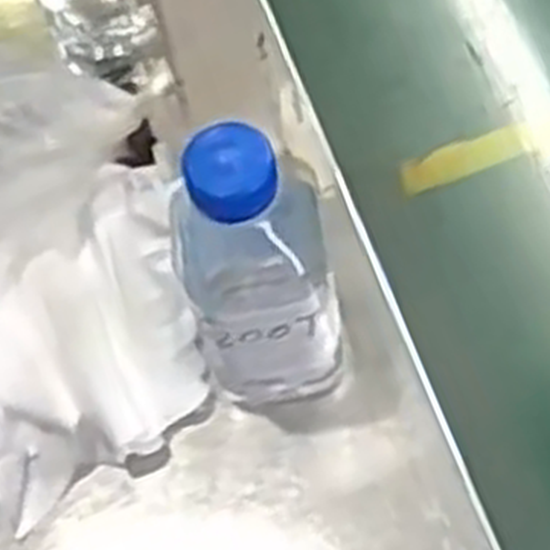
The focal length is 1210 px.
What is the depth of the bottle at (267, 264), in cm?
48.4
